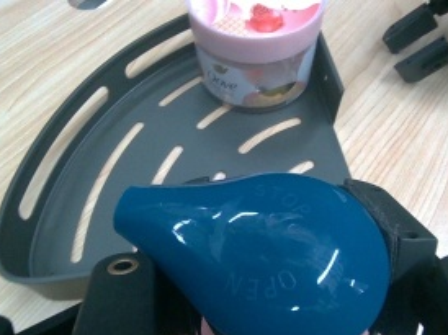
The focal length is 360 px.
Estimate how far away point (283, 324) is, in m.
0.07
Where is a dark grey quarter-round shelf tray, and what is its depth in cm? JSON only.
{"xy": [141, 129], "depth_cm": 27.8}
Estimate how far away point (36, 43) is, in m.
0.33
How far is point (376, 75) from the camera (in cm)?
30.3
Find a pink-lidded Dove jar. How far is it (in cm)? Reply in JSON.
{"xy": [254, 35], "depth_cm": 22.4}
